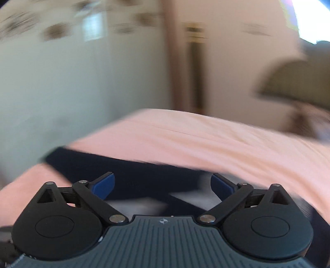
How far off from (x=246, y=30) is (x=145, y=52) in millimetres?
851

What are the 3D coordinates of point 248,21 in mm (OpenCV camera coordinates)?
(667, -941, 828)

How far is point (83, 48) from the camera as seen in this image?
2.037 ft

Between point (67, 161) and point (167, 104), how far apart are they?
1132 millimetres

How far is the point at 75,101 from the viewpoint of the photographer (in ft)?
2.21

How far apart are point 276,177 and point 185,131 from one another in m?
0.33

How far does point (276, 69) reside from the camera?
880 mm

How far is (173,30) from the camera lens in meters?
1.19

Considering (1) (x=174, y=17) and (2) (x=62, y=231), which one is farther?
(1) (x=174, y=17)

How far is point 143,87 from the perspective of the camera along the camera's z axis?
3.652ft

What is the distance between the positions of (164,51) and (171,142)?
1.09 metres

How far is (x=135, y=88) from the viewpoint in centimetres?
104.2

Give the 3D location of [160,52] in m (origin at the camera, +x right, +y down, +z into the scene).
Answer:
(-0.047, -0.739, 1.184)

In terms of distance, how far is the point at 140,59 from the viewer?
102.0cm

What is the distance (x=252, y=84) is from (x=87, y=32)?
124.6 cm

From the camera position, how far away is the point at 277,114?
1.04m

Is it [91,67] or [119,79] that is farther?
[119,79]

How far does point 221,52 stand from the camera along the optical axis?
109.5 cm

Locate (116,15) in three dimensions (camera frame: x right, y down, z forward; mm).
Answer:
(-324, -803, 730)

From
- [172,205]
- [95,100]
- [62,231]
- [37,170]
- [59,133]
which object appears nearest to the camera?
[62,231]

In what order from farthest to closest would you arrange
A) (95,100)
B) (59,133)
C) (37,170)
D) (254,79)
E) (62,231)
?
(254,79) > (95,100) > (59,133) > (37,170) > (62,231)

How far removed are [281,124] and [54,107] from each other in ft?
5.31

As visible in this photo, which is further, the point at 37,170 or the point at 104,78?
the point at 104,78
